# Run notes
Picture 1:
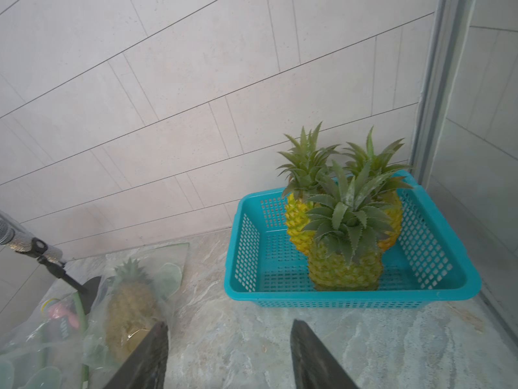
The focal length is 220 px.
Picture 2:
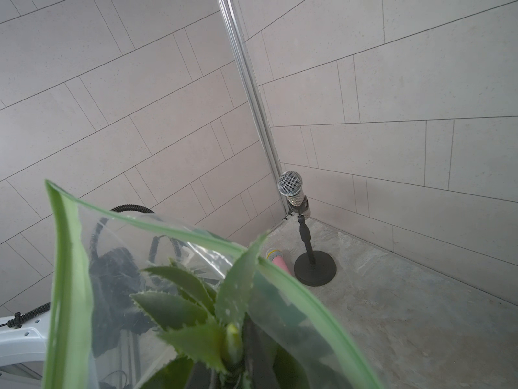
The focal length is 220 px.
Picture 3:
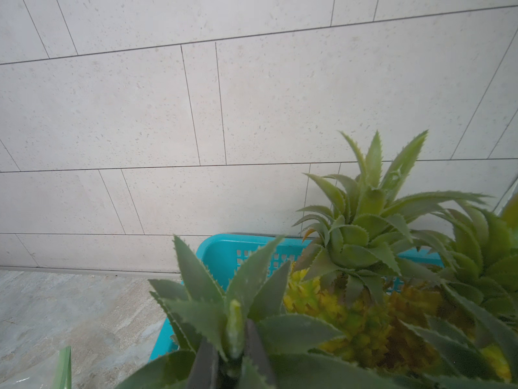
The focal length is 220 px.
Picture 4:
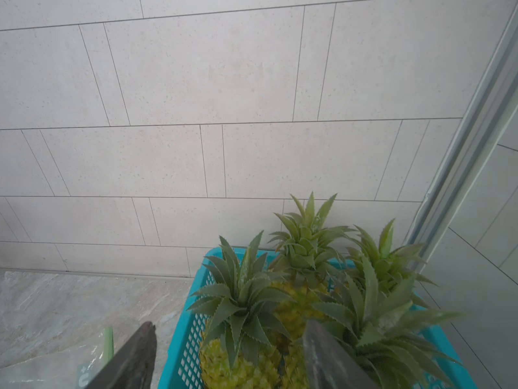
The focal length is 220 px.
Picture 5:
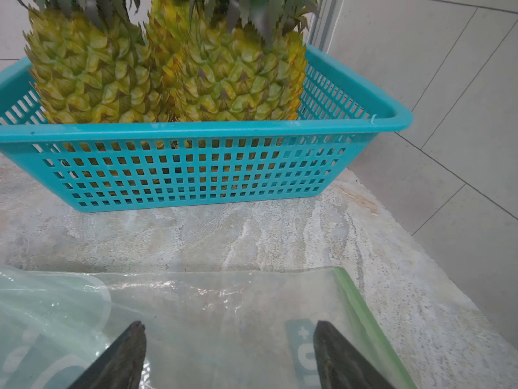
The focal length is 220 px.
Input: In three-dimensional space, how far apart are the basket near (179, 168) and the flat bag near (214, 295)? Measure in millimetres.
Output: 108
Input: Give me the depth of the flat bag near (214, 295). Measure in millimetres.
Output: 174
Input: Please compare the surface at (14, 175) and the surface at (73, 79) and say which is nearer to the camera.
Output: surface at (73, 79)
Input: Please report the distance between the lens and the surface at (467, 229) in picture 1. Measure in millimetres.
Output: 461
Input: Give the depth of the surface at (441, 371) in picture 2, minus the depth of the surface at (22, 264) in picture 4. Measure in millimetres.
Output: -74
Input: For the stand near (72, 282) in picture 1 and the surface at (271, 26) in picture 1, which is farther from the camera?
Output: stand near (72, 282) in picture 1
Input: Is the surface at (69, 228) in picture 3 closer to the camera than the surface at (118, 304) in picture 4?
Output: Yes.
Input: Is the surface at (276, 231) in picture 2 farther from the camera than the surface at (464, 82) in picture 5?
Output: Yes.
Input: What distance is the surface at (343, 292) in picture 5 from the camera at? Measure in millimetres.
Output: 199
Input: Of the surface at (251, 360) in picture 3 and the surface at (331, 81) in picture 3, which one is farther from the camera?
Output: surface at (331, 81) in picture 3
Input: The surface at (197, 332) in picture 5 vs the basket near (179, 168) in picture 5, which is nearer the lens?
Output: surface at (197, 332) in picture 5
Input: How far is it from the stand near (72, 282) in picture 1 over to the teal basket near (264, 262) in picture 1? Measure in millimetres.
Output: 546
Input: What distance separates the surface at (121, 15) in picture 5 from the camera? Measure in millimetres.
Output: 151
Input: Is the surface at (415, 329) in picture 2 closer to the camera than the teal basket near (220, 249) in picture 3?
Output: No.
